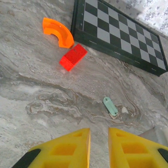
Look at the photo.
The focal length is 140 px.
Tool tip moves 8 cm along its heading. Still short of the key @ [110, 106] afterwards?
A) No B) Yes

B

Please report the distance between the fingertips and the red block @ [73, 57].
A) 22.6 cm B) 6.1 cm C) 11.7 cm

A

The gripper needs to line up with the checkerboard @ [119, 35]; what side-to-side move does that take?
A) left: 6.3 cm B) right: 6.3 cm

B

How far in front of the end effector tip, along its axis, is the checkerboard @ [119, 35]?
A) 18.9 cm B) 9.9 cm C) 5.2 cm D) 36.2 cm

D

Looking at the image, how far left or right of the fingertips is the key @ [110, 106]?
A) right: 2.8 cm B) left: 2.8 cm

A

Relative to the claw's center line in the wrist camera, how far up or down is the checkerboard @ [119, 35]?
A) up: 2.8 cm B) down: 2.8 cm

A

